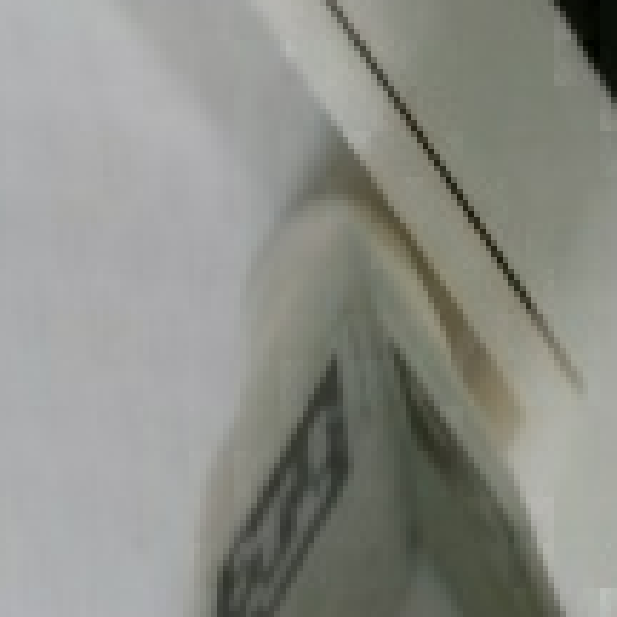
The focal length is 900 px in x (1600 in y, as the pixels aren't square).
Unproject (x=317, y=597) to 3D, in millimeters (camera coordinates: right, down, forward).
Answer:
(1, 14, 78)

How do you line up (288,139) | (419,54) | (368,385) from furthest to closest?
(288,139)
(419,54)
(368,385)

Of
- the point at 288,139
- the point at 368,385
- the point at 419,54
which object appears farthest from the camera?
the point at 288,139

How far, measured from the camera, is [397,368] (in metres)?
0.09

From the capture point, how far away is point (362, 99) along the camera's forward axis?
12.6 cm

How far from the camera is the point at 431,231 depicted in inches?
5.06

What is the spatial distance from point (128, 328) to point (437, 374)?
6.6cm

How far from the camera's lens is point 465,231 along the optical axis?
0.422ft

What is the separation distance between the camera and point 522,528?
0.11m

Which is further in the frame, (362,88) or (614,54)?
(614,54)

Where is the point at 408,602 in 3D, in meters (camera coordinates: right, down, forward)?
(0.007, 0.012, 0.065)

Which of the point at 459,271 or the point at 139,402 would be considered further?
the point at 139,402

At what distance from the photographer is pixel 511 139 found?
0.13 m

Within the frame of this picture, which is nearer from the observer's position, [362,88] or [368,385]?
[368,385]

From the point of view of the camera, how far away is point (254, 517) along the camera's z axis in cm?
9.4

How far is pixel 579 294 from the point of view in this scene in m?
0.13

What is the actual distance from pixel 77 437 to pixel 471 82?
0.07 meters

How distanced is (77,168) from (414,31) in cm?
5.8

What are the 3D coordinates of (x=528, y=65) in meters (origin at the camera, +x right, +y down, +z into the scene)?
(0.031, -0.019, 0.125)

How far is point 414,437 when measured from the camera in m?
0.08

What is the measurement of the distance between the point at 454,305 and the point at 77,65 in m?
0.06

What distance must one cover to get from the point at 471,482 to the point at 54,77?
84mm
